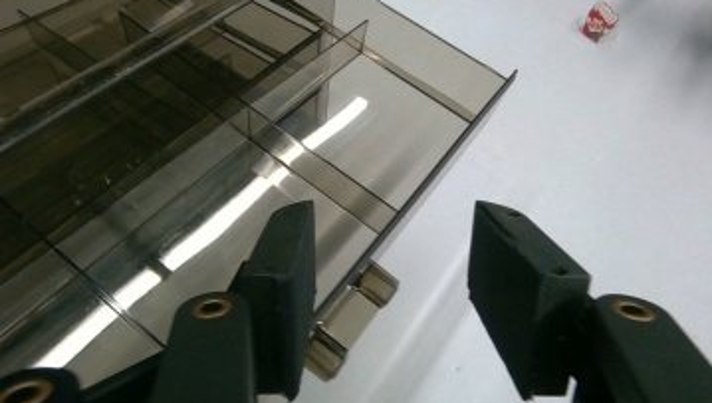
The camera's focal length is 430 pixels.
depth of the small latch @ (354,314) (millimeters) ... 112
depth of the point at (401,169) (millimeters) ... 259
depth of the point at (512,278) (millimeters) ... 80
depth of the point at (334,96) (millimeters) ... 289
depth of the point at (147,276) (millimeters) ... 200
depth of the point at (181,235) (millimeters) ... 211
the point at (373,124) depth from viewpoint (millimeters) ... 279
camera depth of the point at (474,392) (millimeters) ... 192
